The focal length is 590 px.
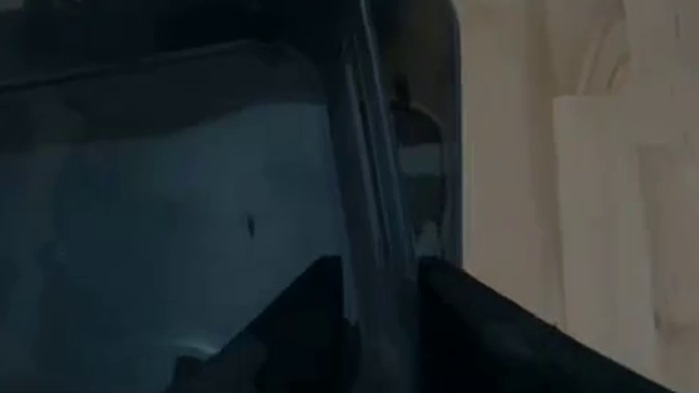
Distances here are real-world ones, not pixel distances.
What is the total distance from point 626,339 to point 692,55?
177 mm

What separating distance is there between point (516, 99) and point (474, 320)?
12.81 inches

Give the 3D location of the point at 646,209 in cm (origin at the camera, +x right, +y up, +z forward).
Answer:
(17.3, -0.7, 34.9)

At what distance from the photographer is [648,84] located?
1.200 feet

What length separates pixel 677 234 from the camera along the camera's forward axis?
342 mm

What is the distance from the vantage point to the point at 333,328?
0.265 ft

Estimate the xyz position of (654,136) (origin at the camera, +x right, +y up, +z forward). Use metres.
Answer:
(0.183, 0.036, 0.358)

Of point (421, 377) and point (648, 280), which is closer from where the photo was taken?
point (421, 377)

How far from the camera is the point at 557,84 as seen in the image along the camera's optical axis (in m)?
0.378

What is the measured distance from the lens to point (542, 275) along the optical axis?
353 mm

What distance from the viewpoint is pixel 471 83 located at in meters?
0.391

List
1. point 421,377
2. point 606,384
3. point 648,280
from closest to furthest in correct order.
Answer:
1. point 606,384
2. point 421,377
3. point 648,280

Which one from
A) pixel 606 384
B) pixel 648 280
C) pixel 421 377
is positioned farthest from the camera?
pixel 648 280

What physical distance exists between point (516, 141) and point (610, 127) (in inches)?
2.19

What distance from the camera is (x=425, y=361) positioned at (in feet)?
0.313

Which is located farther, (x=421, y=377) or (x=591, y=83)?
(x=591, y=83)

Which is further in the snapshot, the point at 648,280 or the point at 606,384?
the point at 648,280

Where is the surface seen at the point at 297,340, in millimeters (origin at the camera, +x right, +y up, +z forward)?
(-6, -17, 71)

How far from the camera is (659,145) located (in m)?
0.356

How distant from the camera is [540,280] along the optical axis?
35.2 cm

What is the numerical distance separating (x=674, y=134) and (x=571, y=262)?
0.099 metres

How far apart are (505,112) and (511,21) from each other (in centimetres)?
6.5

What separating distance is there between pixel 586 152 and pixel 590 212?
3.8cm
